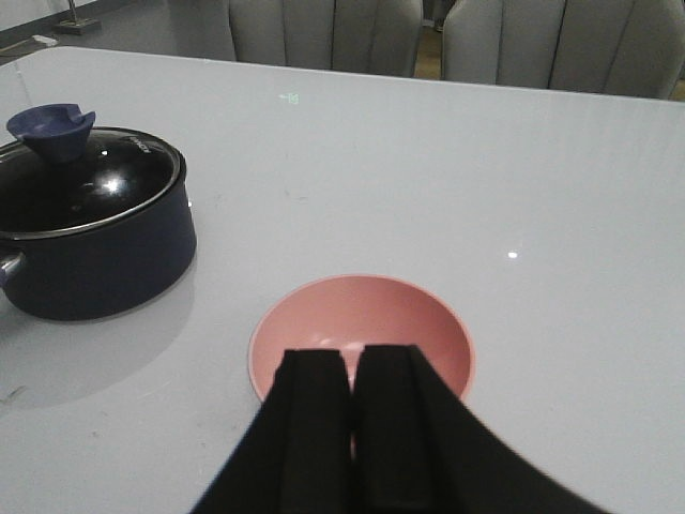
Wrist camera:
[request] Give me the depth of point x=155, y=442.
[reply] 33.1 cm
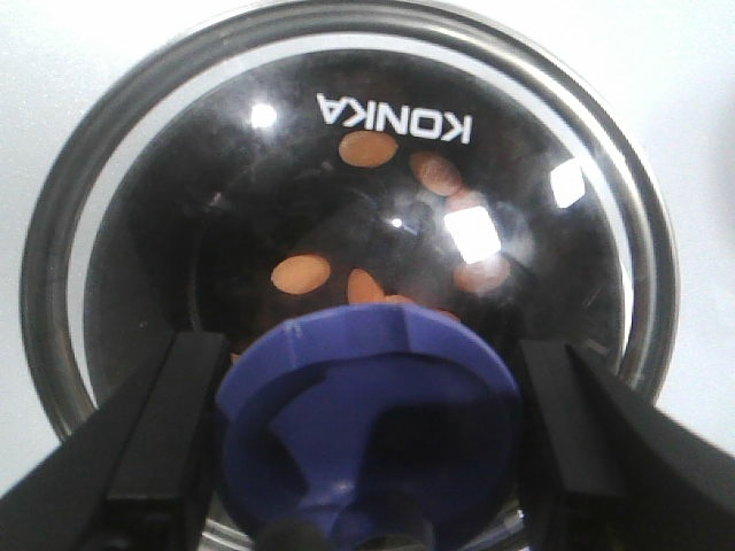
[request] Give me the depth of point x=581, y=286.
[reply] 18.1 cm
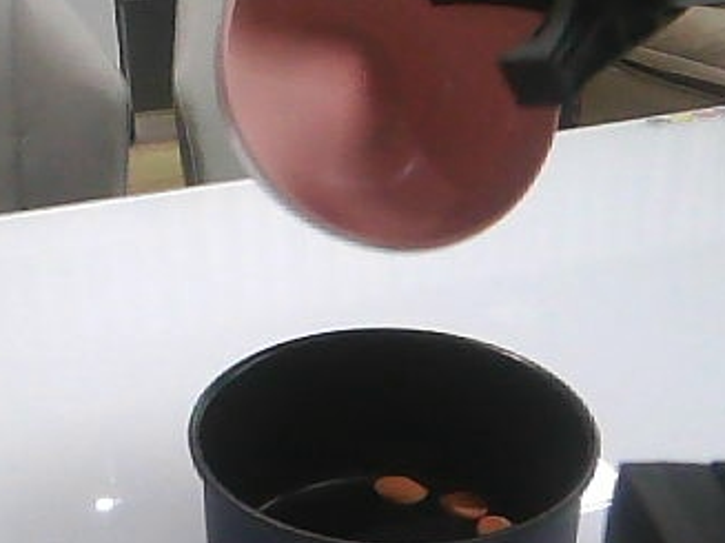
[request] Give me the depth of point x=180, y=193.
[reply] 94.9 cm
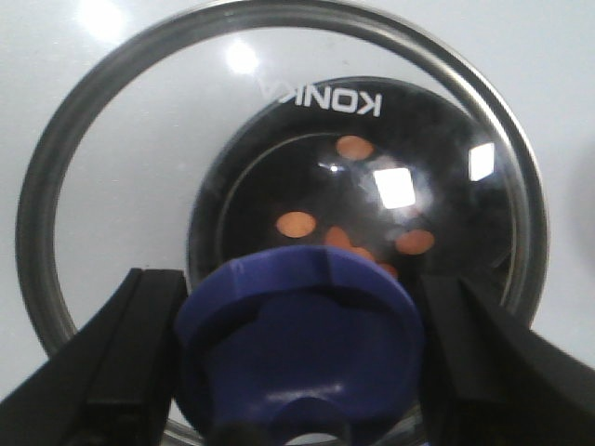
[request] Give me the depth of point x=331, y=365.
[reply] 9.6 cm
